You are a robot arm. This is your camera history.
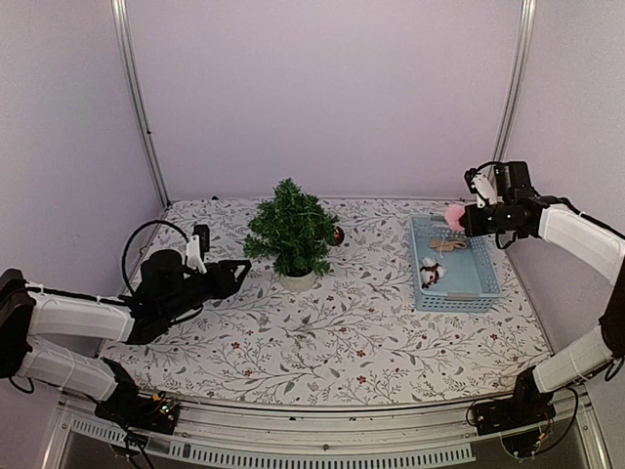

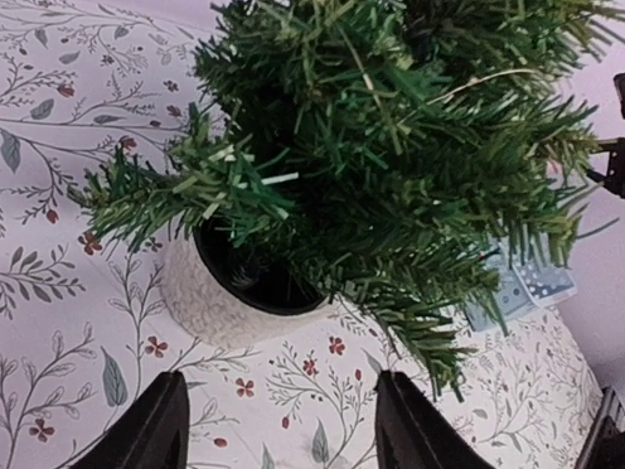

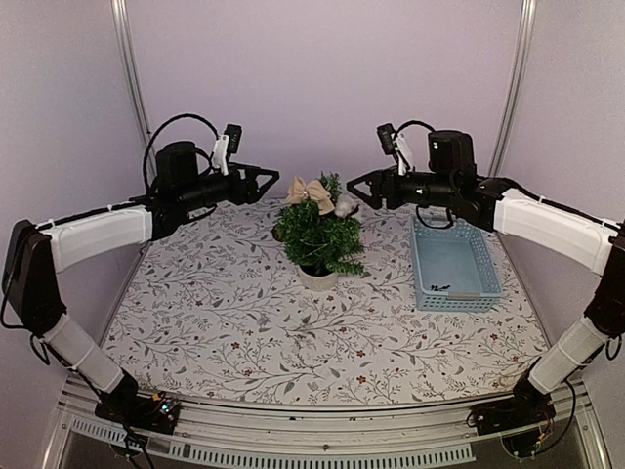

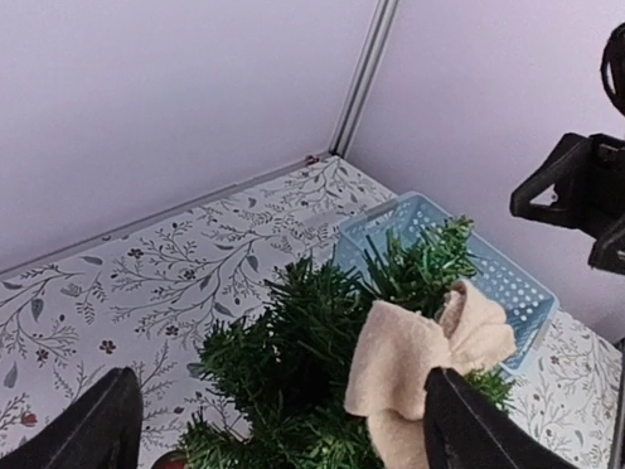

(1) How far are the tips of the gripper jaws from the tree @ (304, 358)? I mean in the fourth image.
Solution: 0.12 m
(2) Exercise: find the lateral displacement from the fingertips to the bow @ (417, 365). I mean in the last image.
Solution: right 0.05 m
